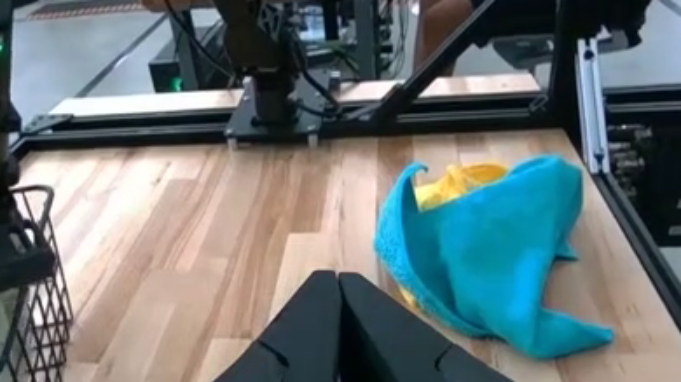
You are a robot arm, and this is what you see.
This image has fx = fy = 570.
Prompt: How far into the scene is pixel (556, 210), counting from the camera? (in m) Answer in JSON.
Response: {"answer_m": 0.496}

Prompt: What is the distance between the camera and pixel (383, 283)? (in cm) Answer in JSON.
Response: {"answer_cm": 50.1}

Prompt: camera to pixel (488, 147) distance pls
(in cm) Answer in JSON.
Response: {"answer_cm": 69.5}

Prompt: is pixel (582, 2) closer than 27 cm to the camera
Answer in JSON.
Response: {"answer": false}

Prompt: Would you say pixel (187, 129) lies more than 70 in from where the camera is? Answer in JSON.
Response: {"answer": false}

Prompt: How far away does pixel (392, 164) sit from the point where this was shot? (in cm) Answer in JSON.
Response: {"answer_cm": 67.5}

